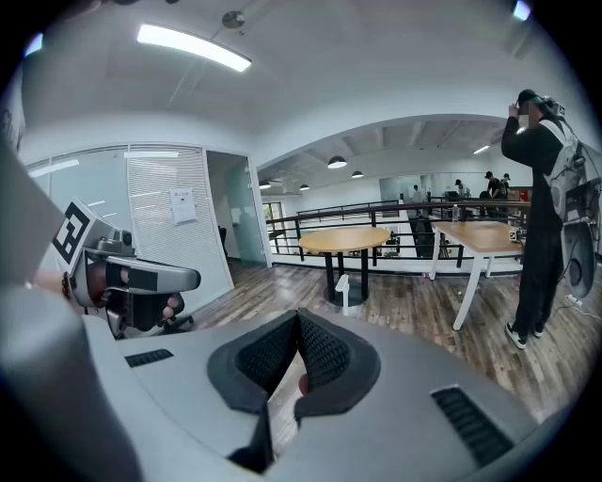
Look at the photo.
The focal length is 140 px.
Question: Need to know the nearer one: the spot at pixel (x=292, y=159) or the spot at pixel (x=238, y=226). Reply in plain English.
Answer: In this photo, of the spot at pixel (x=292, y=159) and the spot at pixel (x=238, y=226), the one closer to the camera is the spot at pixel (x=238, y=226).

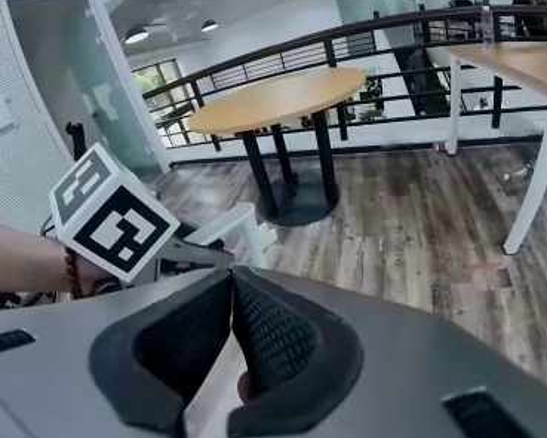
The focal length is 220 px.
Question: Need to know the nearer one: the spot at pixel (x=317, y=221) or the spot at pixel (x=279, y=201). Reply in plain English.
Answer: In this photo, of the spot at pixel (x=317, y=221) and the spot at pixel (x=279, y=201), the one closer to the camera is the spot at pixel (x=317, y=221).

